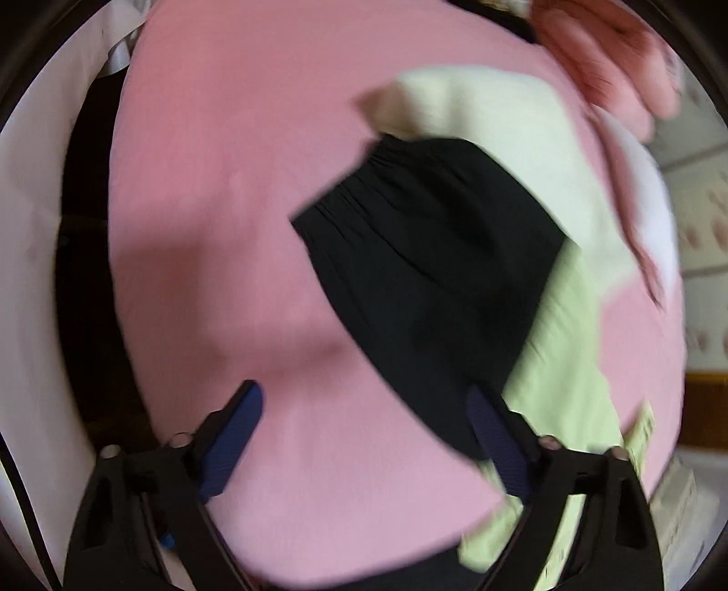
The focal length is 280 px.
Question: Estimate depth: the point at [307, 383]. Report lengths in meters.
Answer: 0.169 meters

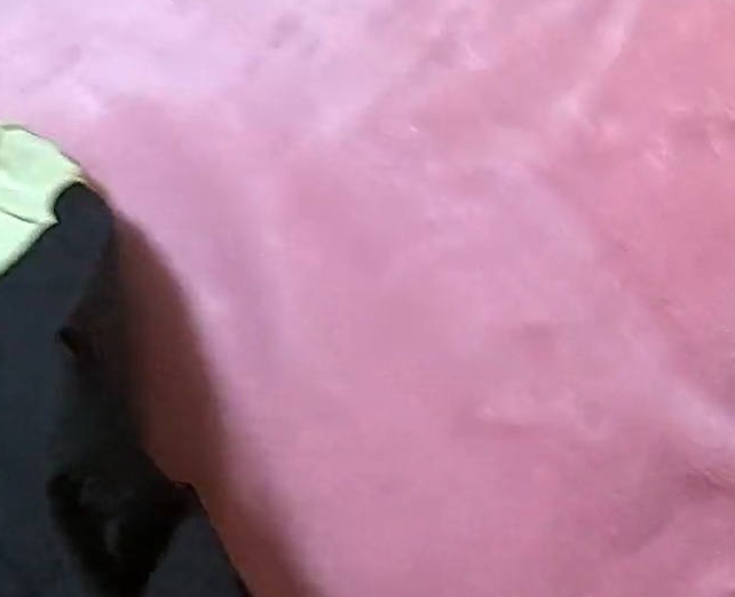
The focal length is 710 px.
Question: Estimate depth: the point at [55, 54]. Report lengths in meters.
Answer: 0.354 meters

